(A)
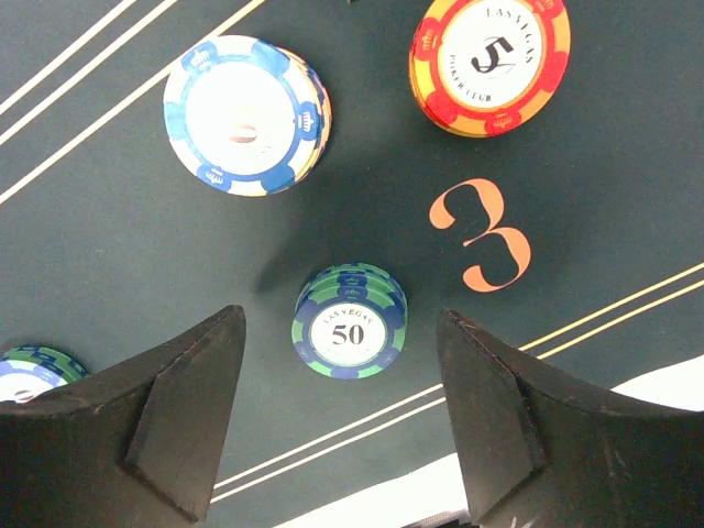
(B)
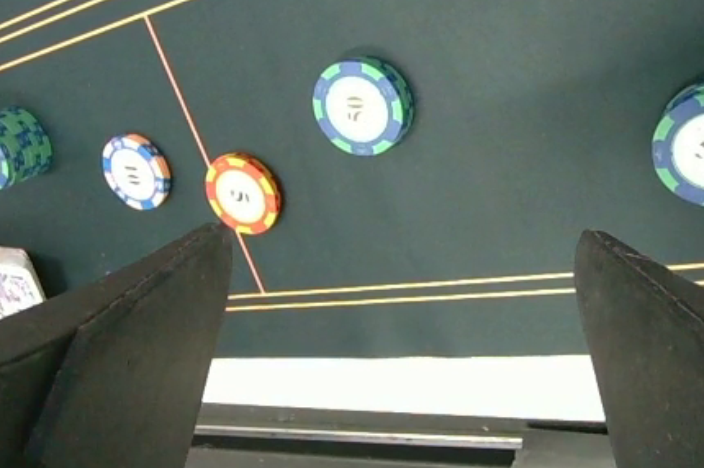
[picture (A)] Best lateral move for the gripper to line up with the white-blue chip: left.
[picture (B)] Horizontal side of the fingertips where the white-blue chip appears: left
